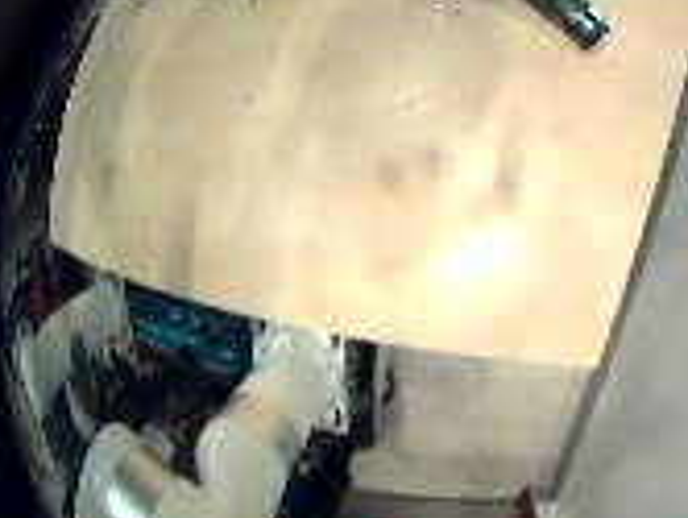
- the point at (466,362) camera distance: 105.5 cm
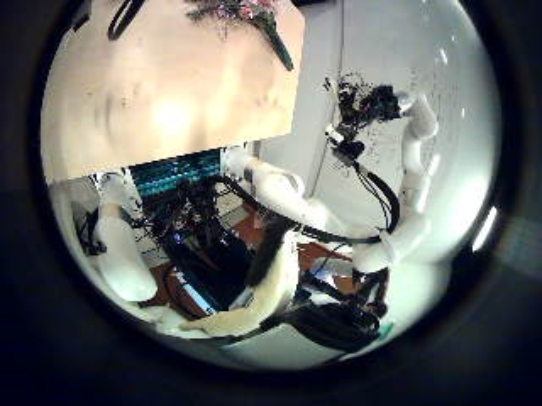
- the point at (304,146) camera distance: 124.2 cm
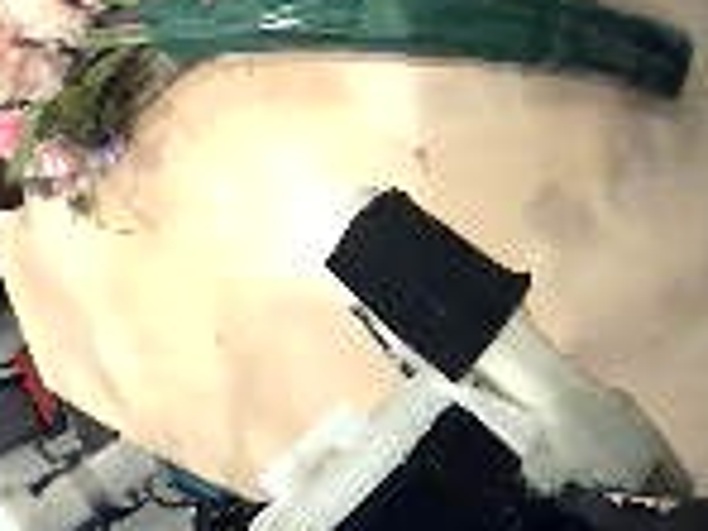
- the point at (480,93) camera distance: 17.7 cm
